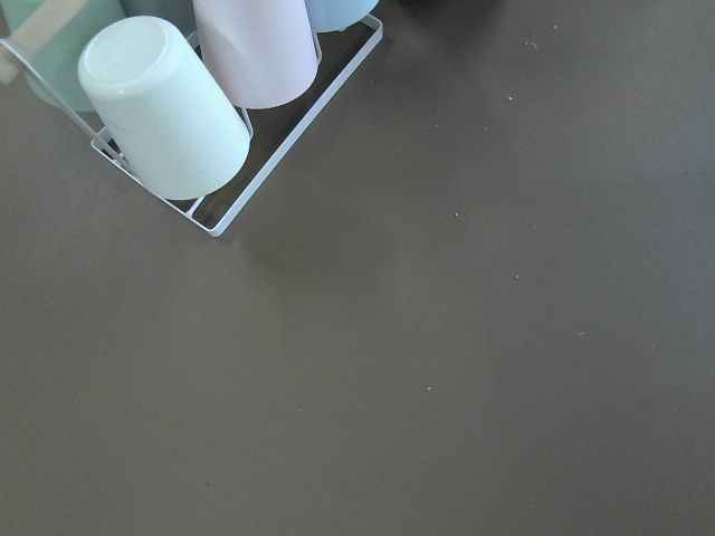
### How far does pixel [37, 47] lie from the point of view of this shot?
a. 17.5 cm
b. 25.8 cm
b.

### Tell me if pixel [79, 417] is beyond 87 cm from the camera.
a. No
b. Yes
a.

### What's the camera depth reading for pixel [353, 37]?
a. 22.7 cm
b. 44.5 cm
b.

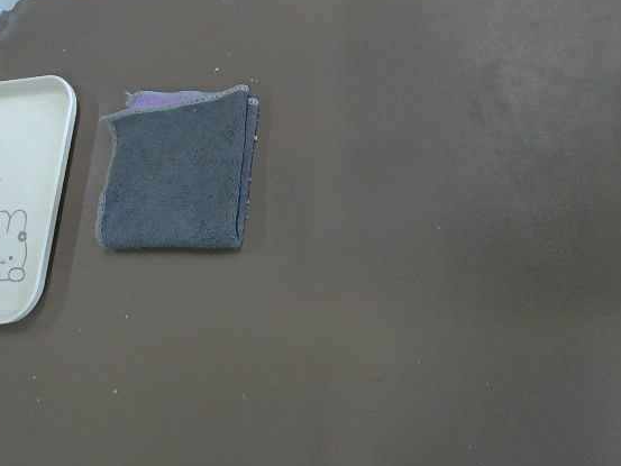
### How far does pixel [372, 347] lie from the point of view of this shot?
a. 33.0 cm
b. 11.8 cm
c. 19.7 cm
a.

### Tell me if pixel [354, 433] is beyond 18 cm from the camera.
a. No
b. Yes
b.

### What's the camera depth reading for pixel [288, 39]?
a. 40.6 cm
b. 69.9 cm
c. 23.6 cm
a.

